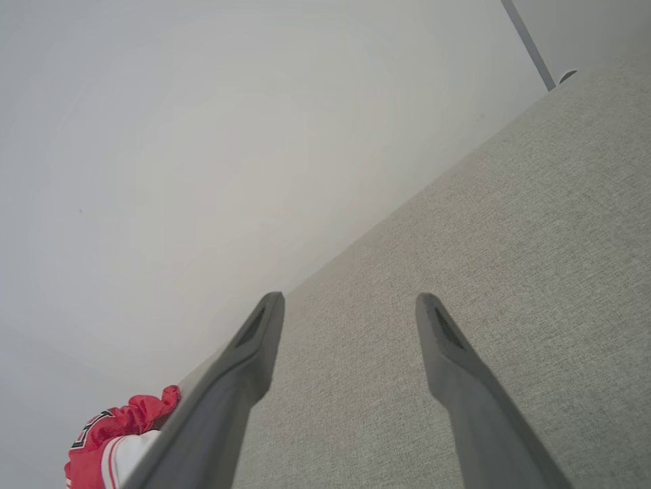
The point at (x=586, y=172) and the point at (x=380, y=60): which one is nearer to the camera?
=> The point at (x=586, y=172)
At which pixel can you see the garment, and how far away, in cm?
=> (x=116, y=435), 48 cm
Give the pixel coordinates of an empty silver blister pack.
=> Not visible
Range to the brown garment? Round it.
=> No brown garment in view
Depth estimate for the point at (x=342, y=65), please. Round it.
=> About 50 cm
